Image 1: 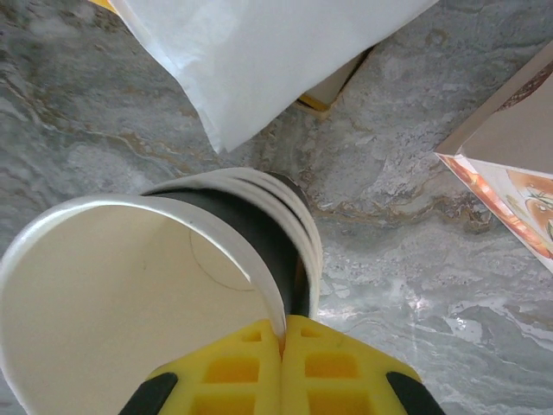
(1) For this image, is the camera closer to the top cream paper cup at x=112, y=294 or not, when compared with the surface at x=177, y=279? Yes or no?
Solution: Yes
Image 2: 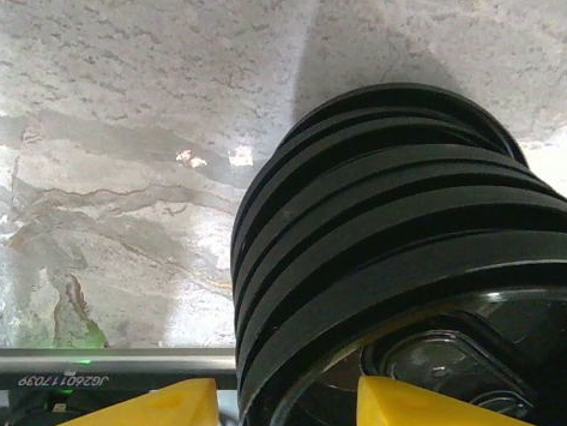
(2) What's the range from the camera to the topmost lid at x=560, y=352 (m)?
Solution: About 0.105 metres
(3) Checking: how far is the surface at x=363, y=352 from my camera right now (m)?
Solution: About 0.097 metres
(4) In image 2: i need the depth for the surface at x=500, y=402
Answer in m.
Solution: About 0.108 metres
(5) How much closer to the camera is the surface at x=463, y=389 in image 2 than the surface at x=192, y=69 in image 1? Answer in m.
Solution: 0.107 metres
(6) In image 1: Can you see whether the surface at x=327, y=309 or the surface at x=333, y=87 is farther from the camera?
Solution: The surface at x=327, y=309
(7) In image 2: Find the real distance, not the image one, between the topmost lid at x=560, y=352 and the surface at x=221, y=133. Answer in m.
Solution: About 0.121 metres
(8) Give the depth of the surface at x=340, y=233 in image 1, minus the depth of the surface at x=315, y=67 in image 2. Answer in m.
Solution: 0.122 metres
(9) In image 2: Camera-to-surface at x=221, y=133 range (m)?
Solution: About 0.168 metres
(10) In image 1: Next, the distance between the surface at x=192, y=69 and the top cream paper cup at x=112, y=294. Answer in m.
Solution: About 0.148 metres
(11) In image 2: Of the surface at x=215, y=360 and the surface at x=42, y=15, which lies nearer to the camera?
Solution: The surface at x=42, y=15
